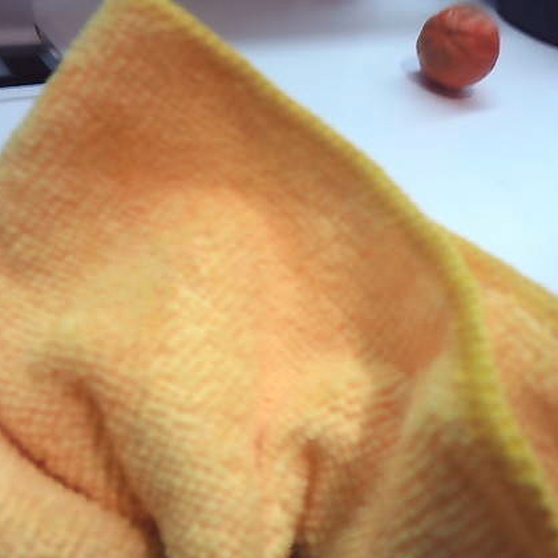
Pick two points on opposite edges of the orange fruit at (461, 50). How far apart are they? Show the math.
True size: about 7.8 cm
Edges: (416, 50), (498, 50)
Size in the image = 498 - 416 = 82 px
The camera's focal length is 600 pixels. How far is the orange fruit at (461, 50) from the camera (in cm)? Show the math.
Depth = focal length * true size / size in the image = 600 * 7.8 / 82 = 57.1 cm
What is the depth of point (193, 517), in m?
0.089
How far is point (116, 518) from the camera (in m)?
0.097
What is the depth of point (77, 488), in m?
0.099
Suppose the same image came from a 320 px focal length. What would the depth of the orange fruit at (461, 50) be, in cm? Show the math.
Depth = focal length * true size / size in the image = 320 * 7.8 / 82 = 30.4 cm
